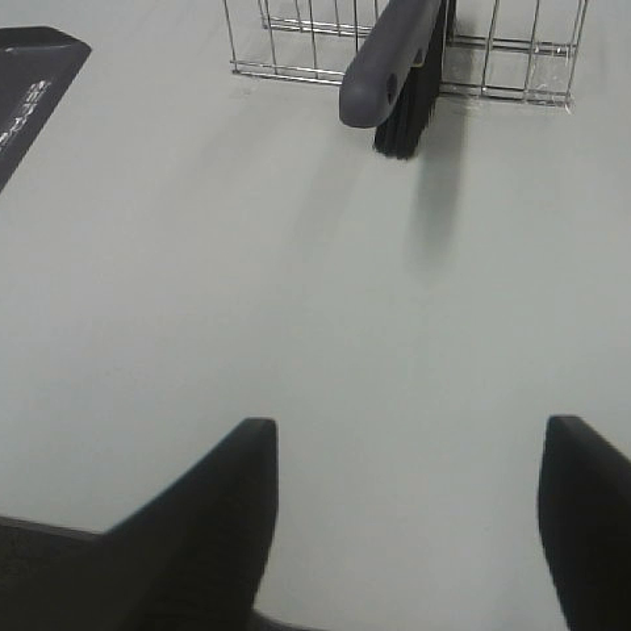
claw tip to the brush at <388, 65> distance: 289 millimeters
